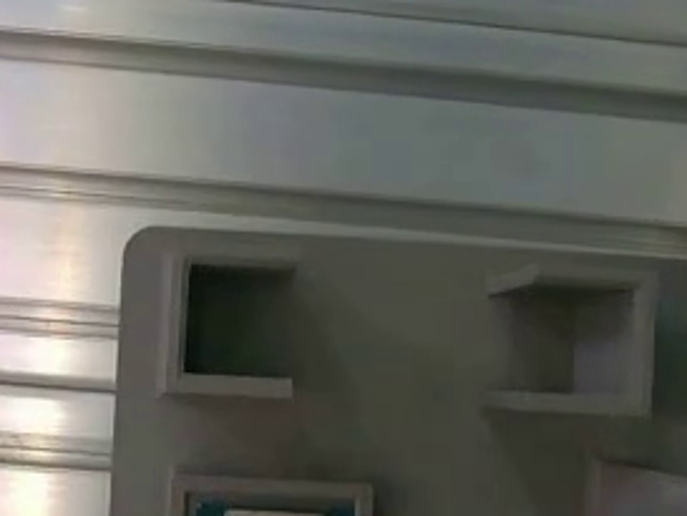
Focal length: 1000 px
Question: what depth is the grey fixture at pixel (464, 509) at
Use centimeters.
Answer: 29.6cm

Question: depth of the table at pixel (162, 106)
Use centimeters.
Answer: 30.0cm

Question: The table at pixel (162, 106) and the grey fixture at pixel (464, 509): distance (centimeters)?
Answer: 14.9cm

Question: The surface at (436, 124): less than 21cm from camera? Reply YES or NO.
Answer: NO

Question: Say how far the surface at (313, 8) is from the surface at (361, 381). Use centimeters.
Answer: 11.2cm

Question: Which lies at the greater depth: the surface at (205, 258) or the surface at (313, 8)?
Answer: The surface at (313, 8)

